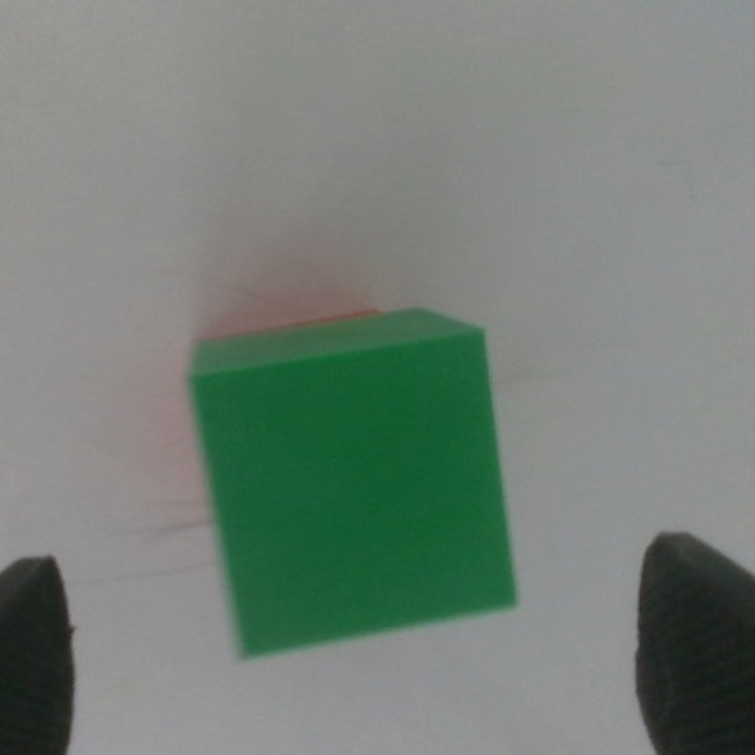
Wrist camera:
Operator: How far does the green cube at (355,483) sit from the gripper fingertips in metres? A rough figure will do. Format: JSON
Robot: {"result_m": 0.04}
